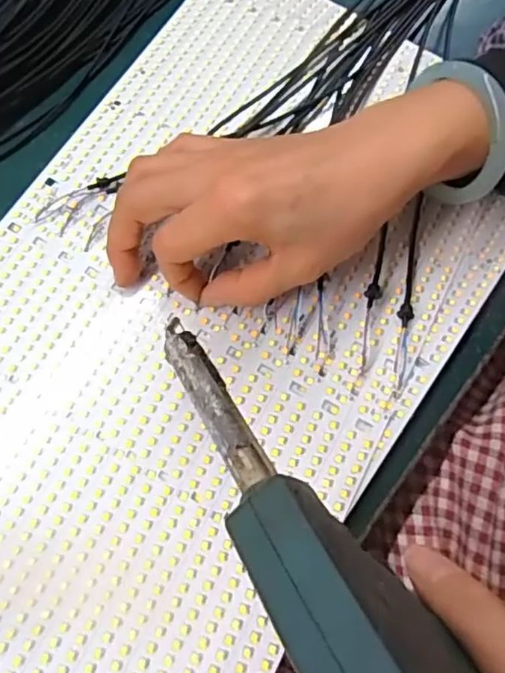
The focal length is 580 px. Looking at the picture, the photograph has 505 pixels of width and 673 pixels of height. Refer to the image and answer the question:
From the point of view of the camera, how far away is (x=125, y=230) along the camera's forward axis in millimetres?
278

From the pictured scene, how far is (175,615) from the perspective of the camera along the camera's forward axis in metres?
0.265

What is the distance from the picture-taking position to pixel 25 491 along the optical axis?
27.2 cm

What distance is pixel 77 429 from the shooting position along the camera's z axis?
0.283 metres

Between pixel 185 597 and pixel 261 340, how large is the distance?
0.412 feet

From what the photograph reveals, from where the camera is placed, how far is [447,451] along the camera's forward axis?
382 mm

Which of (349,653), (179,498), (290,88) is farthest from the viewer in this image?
(290,88)

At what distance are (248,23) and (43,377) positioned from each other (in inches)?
10.84

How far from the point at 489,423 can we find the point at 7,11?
40.9 centimetres

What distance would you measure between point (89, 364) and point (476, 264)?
0.722 ft

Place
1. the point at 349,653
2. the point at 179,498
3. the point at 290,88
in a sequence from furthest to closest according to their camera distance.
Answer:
the point at 290,88, the point at 179,498, the point at 349,653

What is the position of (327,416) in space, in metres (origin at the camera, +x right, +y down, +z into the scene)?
(0.034, 0.037, 0.303)

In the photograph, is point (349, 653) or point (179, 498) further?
point (179, 498)

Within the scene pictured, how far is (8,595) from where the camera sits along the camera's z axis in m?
0.257

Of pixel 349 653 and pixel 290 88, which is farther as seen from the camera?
pixel 290 88

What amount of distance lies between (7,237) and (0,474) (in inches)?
5.08

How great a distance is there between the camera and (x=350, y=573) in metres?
0.185

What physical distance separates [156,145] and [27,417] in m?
0.179

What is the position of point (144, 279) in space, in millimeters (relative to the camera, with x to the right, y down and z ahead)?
(-61, -32, 312)

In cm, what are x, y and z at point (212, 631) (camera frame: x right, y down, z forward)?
(-2.0, 12.5, 26.7)

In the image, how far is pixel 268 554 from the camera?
0.618 ft

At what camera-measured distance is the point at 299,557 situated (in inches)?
7.23
